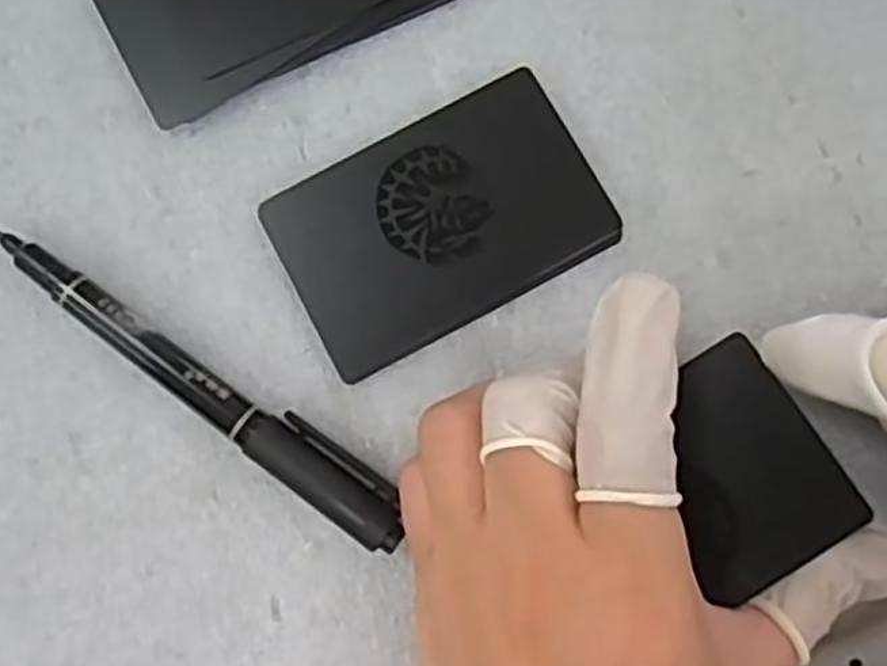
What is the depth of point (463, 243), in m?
0.246
